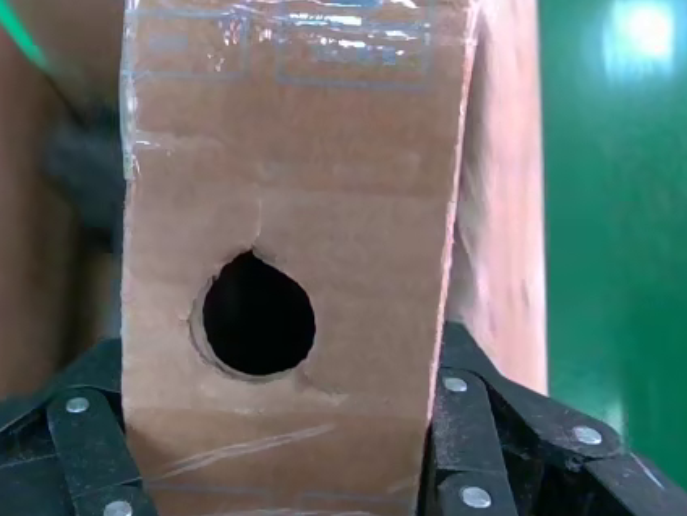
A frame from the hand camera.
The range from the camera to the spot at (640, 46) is 0.57 m.
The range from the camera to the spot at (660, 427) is 0.56 m.
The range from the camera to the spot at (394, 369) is 0.10 m.
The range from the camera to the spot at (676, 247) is 0.57 m.
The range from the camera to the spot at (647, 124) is 0.57 m.
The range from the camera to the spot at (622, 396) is 0.56 m.
